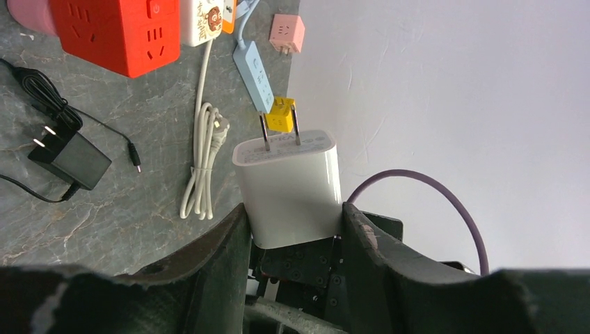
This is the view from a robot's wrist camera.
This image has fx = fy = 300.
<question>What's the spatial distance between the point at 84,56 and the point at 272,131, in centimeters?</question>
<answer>54.4</answer>
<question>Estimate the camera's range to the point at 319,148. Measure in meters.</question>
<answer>0.116</answer>
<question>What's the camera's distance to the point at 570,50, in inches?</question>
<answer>27.0</answer>
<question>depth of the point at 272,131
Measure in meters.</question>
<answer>0.754</answer>
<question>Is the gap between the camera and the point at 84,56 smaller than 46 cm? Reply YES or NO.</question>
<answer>YES.</answer>
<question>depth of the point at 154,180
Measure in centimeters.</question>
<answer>39.0</answer>
